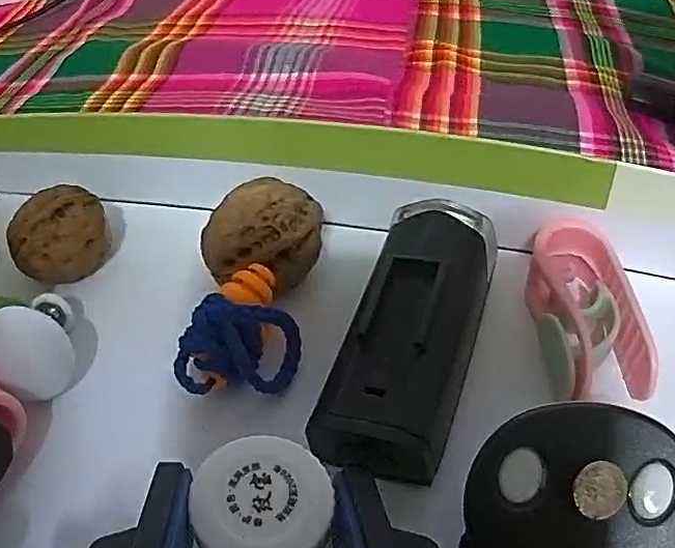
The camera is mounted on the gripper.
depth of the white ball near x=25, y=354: 134 mm.
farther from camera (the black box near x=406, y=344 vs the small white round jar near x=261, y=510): The black box.
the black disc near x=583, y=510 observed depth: 101 mm.
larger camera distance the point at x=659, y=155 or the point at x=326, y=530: The point at x=659, y=155.
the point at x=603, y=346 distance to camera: 132 mm.
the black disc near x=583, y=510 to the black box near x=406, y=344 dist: 49 mm.
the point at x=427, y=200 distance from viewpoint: 160 mm.
